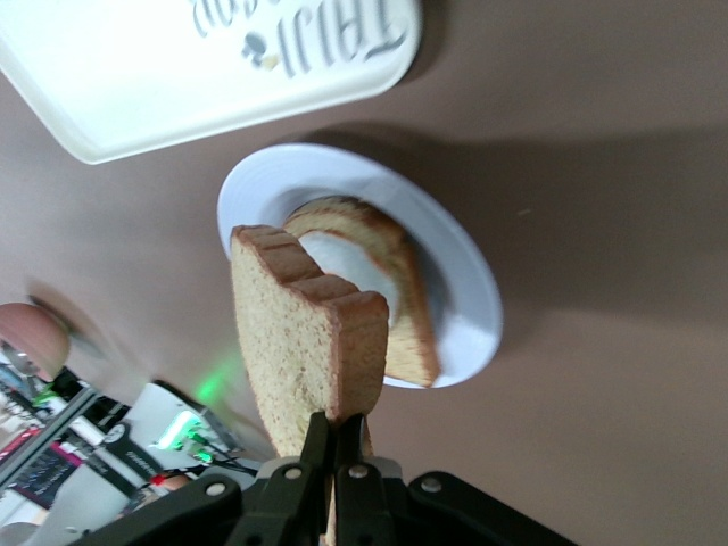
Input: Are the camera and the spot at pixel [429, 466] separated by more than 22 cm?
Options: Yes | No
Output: Yes
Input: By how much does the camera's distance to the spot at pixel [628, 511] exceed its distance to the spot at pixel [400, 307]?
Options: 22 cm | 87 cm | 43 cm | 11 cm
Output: 11 cm
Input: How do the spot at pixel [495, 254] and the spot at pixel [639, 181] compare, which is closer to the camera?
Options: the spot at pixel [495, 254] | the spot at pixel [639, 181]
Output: the spot at pixel [639, 181]
